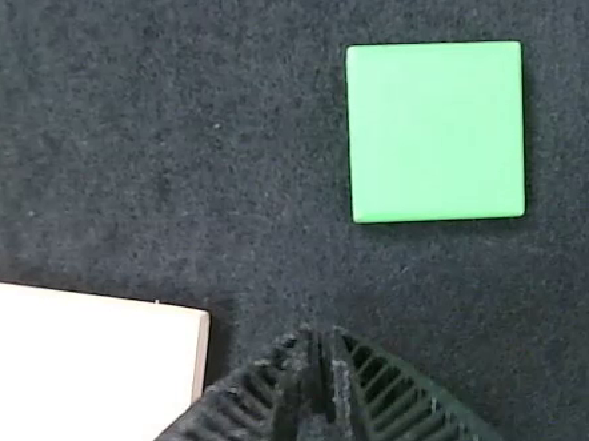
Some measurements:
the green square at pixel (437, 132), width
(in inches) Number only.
1.4
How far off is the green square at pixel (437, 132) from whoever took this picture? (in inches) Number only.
4.9
